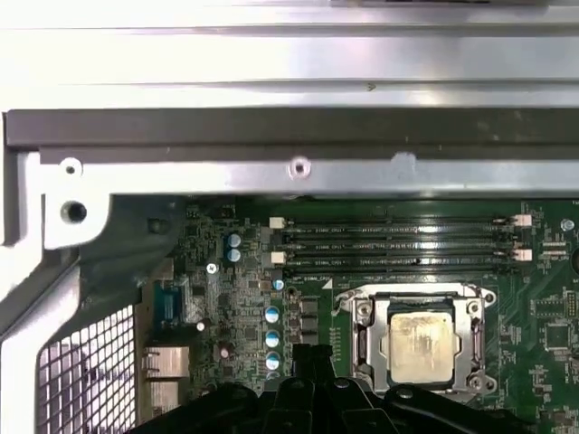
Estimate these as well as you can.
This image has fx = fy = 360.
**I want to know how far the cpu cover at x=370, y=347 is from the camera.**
22.1 centimetres

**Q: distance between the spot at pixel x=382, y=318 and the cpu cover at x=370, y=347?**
1.9 centimetres

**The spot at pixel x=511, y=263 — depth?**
21.8 centimetres

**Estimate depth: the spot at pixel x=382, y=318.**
22.0 centimetres

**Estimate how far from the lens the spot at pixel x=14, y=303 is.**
8.5 centimetres

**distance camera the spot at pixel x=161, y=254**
16.6 centimetres

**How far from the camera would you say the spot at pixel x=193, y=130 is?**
7.7 centimetres

